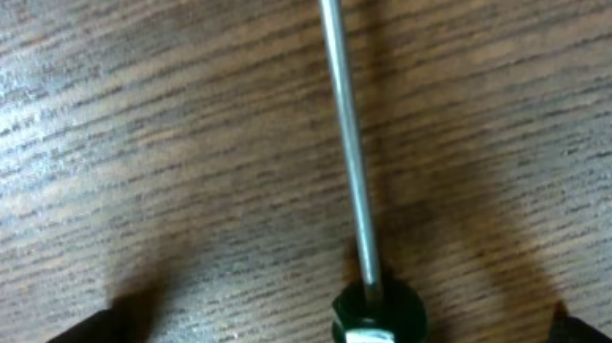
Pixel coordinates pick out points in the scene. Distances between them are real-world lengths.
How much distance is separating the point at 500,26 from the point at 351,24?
0.073 feet

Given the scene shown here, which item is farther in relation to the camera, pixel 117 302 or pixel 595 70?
pixel 117 302

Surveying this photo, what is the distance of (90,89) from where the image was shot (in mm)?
81

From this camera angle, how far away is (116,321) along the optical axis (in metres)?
0.094

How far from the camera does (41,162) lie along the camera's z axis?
0.086 metres

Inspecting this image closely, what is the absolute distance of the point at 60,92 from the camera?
82 mm

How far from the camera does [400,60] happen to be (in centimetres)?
7.7

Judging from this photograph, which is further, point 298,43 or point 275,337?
point 275,337

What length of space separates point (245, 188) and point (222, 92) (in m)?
0.017

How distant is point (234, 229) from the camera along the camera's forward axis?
8.9 centimetres

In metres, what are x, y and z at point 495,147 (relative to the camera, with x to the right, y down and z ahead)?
(0.031, -0.004, 0.081)

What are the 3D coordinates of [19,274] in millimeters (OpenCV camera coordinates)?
(-51, 18, 95)

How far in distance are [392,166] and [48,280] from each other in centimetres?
6.5

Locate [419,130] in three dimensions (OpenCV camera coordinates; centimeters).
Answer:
(1.8, -0.7, 8.1)

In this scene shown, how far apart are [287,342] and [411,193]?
0.038 m

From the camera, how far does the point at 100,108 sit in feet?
0.270

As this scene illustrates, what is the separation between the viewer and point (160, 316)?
97 millimetres

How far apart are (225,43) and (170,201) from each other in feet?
0.094

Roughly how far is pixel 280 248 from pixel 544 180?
46mm

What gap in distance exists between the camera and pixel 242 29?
0.076m
